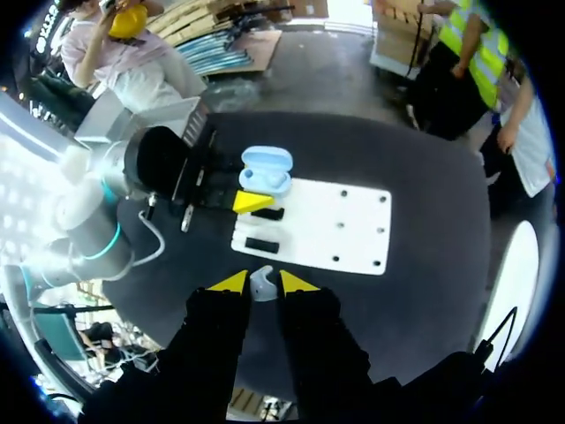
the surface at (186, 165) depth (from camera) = 0.200 meters
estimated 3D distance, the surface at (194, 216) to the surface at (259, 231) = 0.156 meters
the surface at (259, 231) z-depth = 0.351 meters
